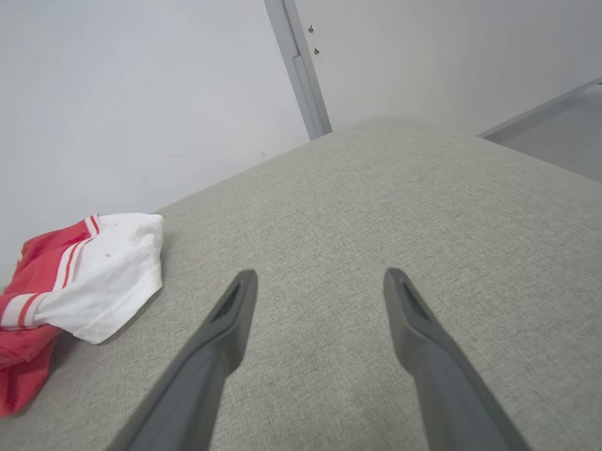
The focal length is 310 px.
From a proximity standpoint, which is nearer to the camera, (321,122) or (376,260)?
(376,260)

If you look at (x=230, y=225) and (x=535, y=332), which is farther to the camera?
(x=230, y=225)

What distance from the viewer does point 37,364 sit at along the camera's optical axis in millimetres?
227

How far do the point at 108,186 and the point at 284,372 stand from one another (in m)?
0.53

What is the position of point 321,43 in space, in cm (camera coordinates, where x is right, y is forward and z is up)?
(4.1, 61.5, 36.6)

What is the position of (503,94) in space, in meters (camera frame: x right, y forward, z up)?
(0.569, 0.833, 0.369)

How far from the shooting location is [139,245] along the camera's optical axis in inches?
11.06

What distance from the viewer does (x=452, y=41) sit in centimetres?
70.7

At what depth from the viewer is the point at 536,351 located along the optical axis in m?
0.15

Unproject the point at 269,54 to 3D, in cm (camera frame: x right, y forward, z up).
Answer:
(-5.6, 55.3, 30.7)

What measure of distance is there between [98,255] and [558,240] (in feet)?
1.18

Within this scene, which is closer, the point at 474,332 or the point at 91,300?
the point at 474,332

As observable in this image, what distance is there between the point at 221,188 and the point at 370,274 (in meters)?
0.26

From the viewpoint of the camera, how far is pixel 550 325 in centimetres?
16.0

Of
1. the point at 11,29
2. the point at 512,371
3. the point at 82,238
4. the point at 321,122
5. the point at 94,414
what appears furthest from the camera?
the point at 321,122

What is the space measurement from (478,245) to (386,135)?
9.07 inches

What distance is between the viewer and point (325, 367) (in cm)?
18.1

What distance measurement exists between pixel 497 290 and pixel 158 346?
0.763 feet

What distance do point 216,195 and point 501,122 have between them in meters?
0.89

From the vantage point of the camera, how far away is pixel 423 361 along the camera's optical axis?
7.6 centimetres

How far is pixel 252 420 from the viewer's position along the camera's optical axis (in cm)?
17.3

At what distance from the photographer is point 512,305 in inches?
6.89

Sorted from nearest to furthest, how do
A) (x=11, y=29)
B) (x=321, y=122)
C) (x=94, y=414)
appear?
1. (x=94, y=414)
2. (x=11, y=29)
3. (x=321, y=122)
